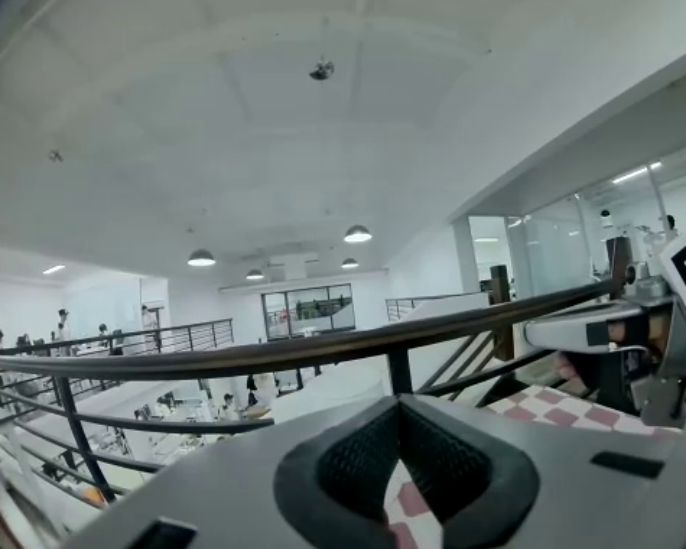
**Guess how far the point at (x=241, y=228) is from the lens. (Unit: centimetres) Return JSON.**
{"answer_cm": 527.7}

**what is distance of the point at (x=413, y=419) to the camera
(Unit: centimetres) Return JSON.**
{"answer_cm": 8.2}

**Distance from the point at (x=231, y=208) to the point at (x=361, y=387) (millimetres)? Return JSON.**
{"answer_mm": 5055}

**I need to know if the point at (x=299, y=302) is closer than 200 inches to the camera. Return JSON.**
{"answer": false}

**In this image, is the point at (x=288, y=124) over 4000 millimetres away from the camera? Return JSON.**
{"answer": false}

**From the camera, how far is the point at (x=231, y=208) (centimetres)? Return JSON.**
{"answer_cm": 448.2}

